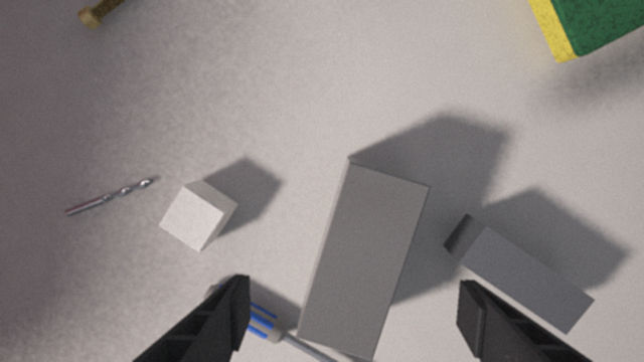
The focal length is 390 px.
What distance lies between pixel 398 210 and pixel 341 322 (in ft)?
0.220

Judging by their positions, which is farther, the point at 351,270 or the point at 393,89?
the point at 393,89

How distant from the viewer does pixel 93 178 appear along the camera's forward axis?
10.19 inches

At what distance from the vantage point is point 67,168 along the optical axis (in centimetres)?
25.9

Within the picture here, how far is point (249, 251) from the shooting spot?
0.854 feet

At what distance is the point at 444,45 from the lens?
0.239m

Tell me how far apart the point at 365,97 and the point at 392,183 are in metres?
0.072

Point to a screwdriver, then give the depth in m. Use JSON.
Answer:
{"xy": [275, 330], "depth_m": 0.250}

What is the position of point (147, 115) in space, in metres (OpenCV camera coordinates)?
(-0.112, -0.042, 0.252)

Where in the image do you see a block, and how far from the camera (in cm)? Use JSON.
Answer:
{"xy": [361, 257], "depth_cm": 20.3}

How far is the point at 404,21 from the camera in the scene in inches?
9.39

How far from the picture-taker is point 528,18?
0.235m

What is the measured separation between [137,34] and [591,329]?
1.143 feet

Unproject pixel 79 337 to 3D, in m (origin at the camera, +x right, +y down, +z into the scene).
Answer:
(-0.168, 0.109, 0.273)

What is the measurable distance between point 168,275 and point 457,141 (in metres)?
0.209

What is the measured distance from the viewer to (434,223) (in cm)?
25.3

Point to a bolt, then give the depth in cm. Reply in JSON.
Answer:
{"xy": [97, 12], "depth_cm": 23.7}

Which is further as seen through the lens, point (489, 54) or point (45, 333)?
point (45, 333)

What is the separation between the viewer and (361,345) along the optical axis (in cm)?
20.9
